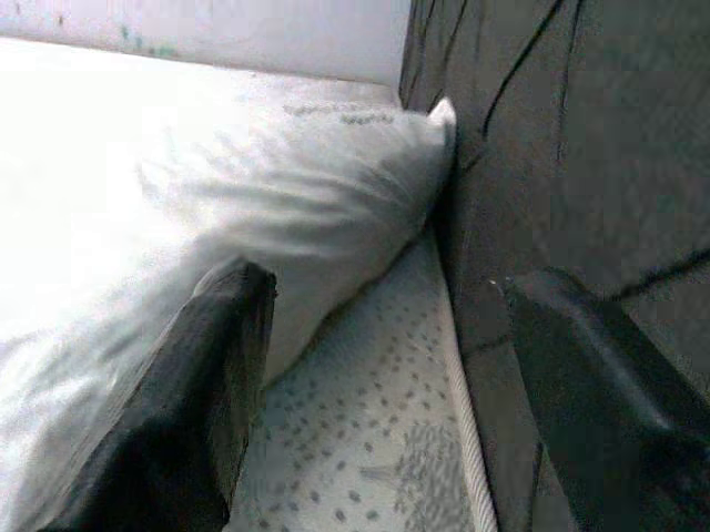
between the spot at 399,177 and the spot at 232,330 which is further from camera spot at 399,177
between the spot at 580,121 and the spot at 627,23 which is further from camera spot at 580,121
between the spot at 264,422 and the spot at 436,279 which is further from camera spot at 436,279
